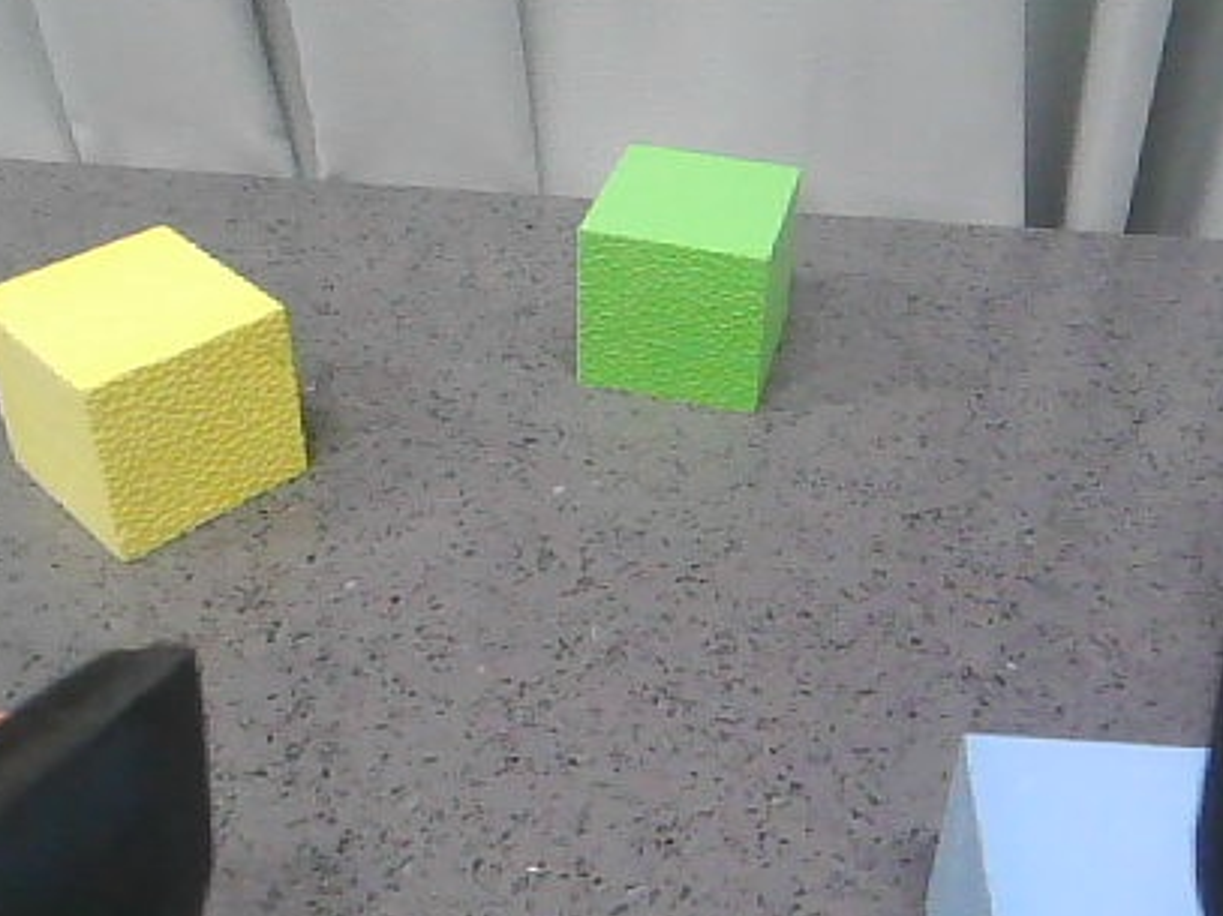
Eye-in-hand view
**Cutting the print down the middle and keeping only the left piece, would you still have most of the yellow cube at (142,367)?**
yes

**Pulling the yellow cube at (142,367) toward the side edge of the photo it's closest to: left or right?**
left

